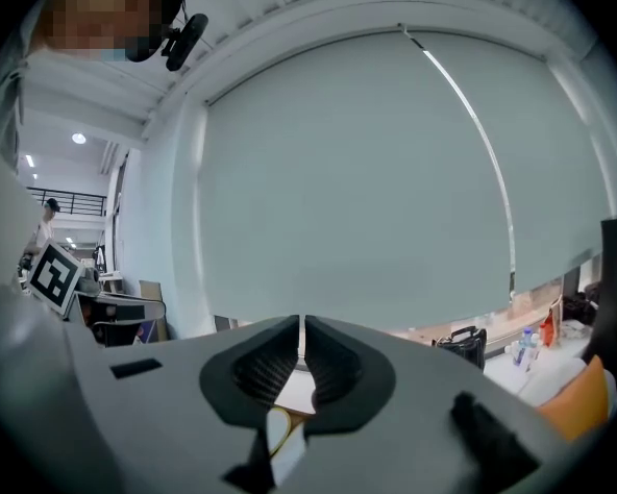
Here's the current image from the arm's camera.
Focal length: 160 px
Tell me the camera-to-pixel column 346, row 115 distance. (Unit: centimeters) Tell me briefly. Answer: Around 62.0 cm.
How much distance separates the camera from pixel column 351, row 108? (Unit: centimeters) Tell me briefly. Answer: 61.0 cm or so.
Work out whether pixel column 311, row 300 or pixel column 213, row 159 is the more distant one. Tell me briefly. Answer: I think pixel column 213, row 159.
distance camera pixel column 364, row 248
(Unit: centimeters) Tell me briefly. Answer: Pixel column 364, row 248 sits about 62.3 cm away.
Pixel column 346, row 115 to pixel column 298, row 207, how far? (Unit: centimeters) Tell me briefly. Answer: Around 52.9 cm, point to point.
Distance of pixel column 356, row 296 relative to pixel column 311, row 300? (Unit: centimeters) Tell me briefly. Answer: Around 20.6 cm, point to point.
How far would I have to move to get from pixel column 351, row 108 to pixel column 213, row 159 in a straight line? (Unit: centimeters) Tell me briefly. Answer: Best guess: 96.7 cm.
